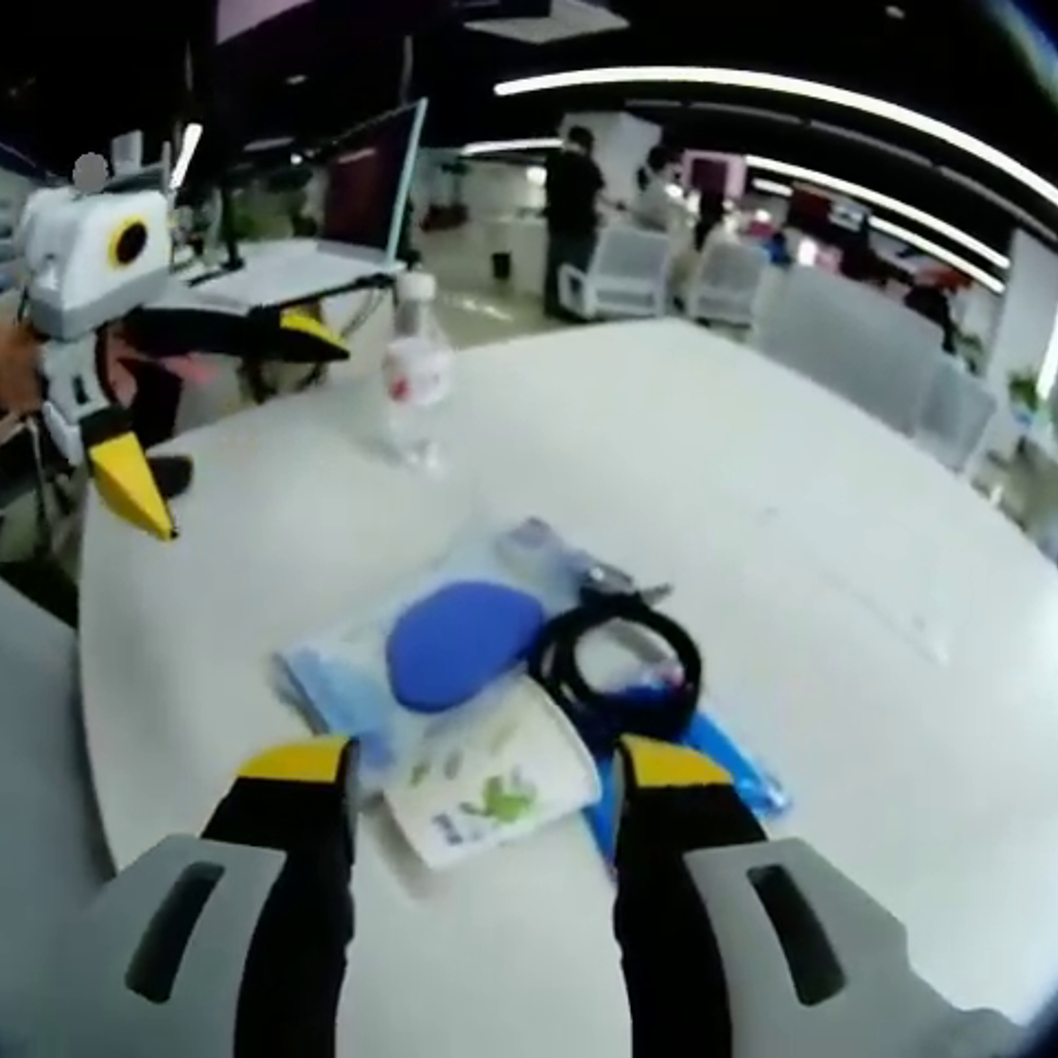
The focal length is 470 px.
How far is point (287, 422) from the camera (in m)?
0.511
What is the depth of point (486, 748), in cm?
17.7
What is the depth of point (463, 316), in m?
3.372
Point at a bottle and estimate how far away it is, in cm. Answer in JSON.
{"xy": [419, 358], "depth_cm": 37.3}
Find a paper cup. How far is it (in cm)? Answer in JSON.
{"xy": [503, 770], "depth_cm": 17.0}
